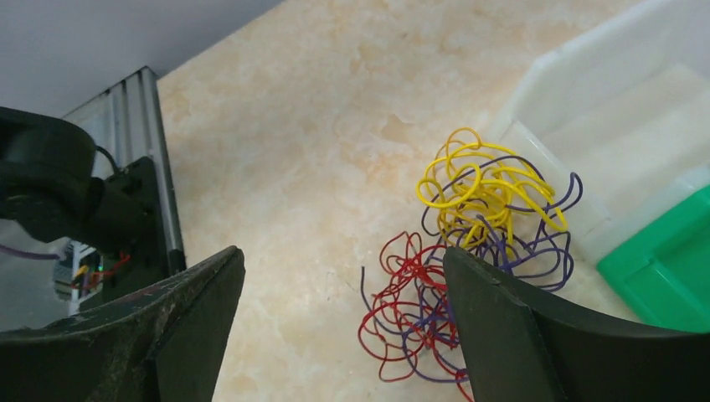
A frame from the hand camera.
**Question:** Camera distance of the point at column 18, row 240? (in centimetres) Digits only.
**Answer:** 44.6

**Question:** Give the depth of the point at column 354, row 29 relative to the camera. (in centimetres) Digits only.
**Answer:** 44.4

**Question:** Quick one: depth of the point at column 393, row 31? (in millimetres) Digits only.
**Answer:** 419

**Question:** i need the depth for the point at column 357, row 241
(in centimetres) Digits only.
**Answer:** 30.7

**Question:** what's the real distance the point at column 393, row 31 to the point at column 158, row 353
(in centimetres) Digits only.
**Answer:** 42.0

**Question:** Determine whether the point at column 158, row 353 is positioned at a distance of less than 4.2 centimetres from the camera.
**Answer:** no

